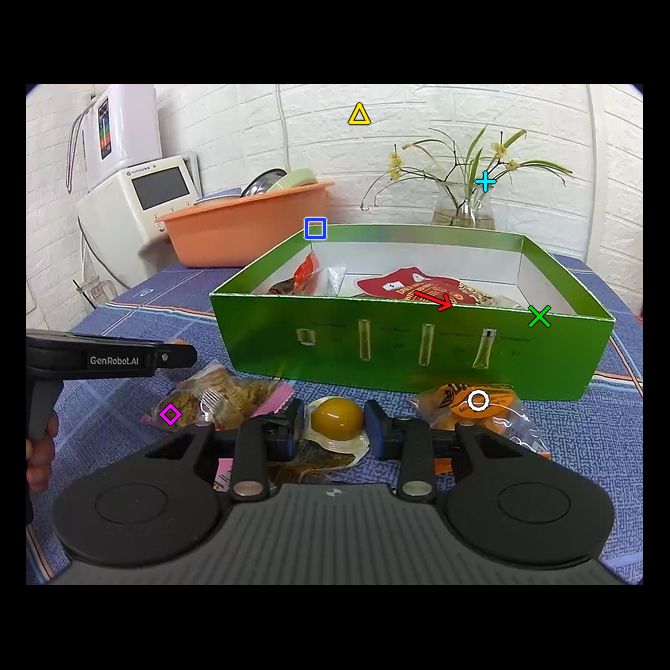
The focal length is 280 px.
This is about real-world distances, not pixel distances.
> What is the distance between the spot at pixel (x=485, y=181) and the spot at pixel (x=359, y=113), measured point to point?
Just about 28.6cm.
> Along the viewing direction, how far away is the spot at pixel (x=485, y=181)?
I'd estimate 37.3cm.
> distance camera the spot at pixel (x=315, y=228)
Looks like 34.8cm.
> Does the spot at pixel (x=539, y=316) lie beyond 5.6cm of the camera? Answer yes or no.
Yes.
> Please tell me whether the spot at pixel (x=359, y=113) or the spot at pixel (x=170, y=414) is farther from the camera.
The spot at pixel (x=359, y=113) is the more distant one.
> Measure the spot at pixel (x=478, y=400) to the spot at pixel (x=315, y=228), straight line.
About 29.2cm apart.
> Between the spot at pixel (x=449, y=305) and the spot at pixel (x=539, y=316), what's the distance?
Around 5.5cm.
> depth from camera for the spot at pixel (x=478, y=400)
12.8cm or so.
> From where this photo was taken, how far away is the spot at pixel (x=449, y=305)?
About 14.4cm from the camera.
